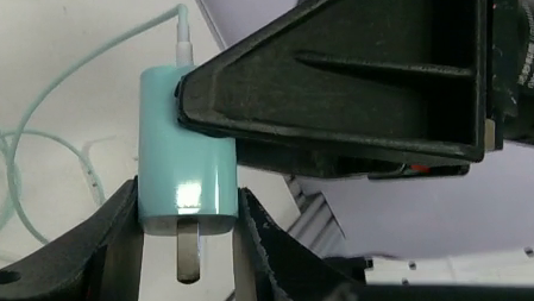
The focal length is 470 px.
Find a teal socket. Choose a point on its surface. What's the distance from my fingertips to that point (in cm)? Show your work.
Where the fingertips would meet: pixel (191, 195), depth ≈ 14.9 cm
Teal socket: pixel (186, 167), depth ≈ 12.4 cm
Forward = object depth − fingertip depth = 12.4 − 14.9 = -2.5 cm
Right of the fingertips ≈ 0.0 cm
Down from the fingertips ≈ -1.0 cm
Total distance = √(forward² + right² + down²) = √((-2.5)² + 0.0² + (-1.0)²) = 2.7 cm
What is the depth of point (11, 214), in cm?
38.0
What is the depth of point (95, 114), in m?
0.488
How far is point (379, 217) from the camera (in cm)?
75.4
